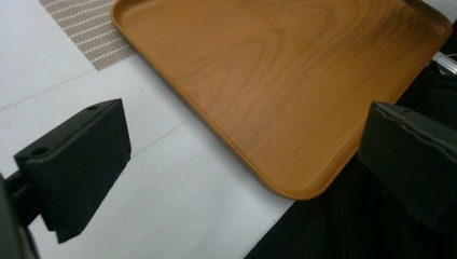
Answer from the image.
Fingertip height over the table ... 8.4 cm
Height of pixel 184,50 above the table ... 0.0 cm
